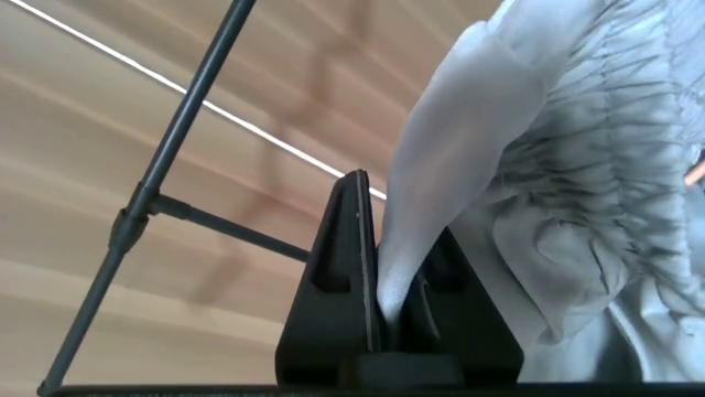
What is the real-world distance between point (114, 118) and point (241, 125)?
0.202 metres

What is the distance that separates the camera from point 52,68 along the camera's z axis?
1.706 feet

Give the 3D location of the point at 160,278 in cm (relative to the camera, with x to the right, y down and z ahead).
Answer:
(-35.7, 15.4, 67.8)

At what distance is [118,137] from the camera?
58.4 centimetres

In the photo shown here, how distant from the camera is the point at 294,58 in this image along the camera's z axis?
66.5cm

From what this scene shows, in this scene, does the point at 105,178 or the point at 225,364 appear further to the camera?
the point at 225,364

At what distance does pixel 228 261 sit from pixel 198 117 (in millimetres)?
293

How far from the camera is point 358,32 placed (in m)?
0.704

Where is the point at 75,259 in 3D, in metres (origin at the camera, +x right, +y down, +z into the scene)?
(-0.470, 0.107, 0.611)

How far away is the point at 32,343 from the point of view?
62.7 cm

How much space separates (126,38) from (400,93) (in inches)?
20.45

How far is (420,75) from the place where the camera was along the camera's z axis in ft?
2.616

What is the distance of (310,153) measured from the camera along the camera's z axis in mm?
748

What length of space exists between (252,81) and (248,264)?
37.1 centimetres

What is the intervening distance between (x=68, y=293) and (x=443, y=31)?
2.928 feet

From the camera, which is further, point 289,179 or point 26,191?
point 289,179

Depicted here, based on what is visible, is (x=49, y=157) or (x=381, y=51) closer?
(x=49, y=157)

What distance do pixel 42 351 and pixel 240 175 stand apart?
0.470 metres

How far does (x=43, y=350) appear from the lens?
63.8cm

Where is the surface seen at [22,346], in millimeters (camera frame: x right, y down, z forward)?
(-570, 262, 622)

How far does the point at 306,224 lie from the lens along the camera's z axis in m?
0.796
